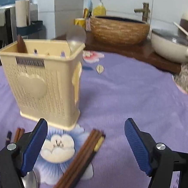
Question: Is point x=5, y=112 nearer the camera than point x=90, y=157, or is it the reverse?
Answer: point x=90, y=157

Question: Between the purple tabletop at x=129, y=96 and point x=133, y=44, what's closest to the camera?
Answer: purple tabletop at x=129, y=96

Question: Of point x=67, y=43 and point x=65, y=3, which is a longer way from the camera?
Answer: point x=65, y=3

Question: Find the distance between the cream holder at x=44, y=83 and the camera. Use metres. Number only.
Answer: 0.190

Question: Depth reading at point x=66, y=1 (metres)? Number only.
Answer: 0.773

